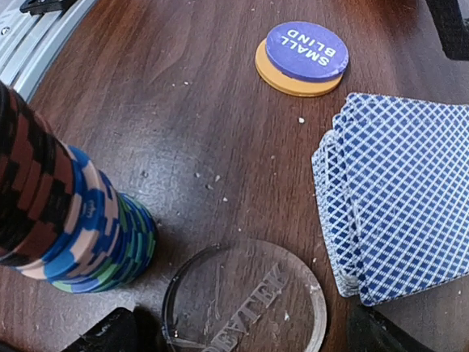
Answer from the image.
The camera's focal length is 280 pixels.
Right now, the purple button disc at 305,51 is 13 centimeters from the gripper tips.
From the viewpoint of this photo, the lid at 244,306 is 10 centimeters away.
